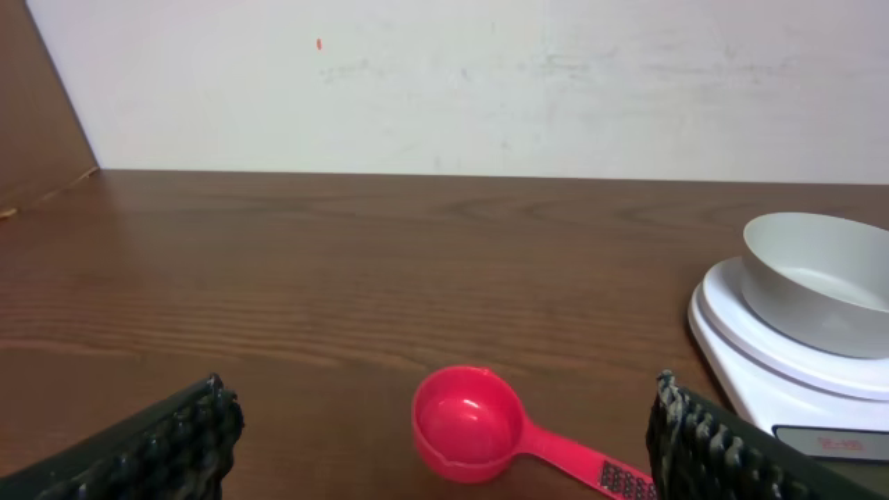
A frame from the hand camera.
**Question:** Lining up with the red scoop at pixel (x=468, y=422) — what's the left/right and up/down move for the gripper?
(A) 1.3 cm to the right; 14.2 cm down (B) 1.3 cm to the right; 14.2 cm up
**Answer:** A

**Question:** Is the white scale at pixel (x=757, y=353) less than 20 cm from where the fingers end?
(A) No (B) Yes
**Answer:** A

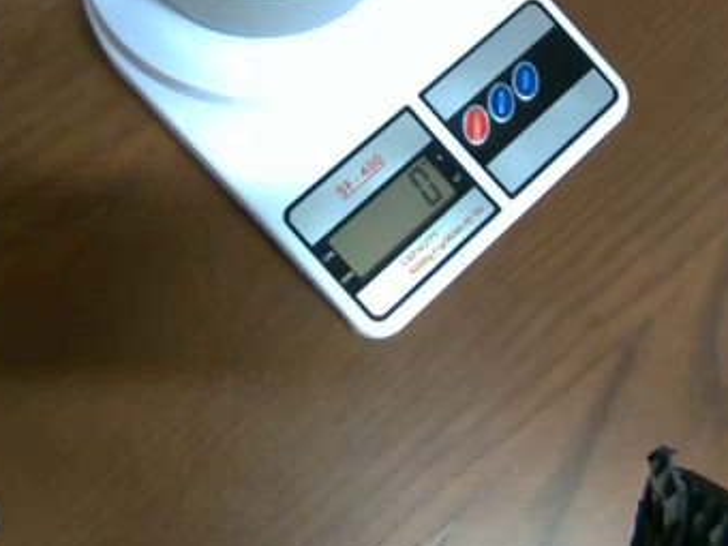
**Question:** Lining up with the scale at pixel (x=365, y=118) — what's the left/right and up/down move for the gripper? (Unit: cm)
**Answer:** 1.8 cm to the right; 0.2 cm up

